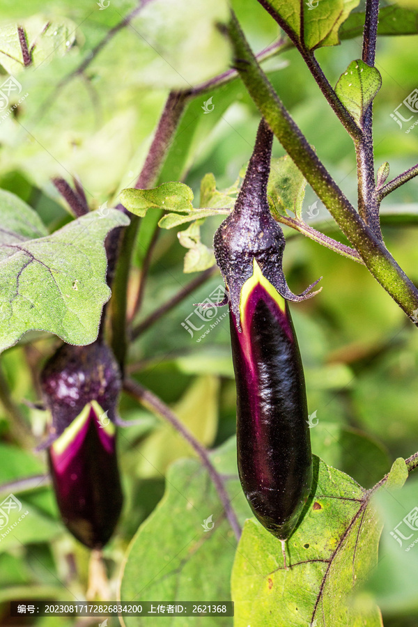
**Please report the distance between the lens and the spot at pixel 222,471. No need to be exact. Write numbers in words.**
Forty-seven centimetres

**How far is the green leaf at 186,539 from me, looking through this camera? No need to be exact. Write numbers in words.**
Forty-four centimetres

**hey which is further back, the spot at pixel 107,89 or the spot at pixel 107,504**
The spot at pixel 107,504

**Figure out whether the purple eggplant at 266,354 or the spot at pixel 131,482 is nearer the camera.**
The purple eggplant at 266,354

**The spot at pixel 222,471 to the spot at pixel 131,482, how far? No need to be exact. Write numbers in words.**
Eighteen centimetres

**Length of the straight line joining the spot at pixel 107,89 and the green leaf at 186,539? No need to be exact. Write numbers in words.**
Twenty-five centimetres

